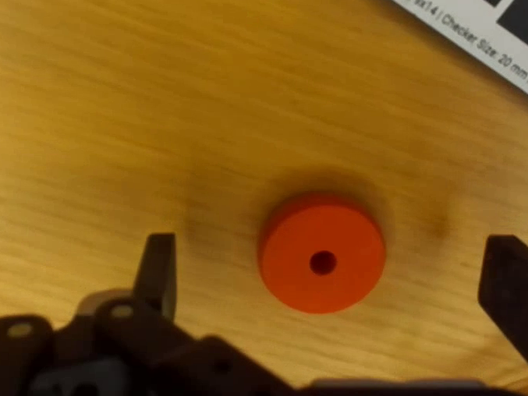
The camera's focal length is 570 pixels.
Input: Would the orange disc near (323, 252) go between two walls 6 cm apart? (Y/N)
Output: Y
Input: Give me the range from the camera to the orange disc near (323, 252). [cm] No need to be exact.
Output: 17 cm
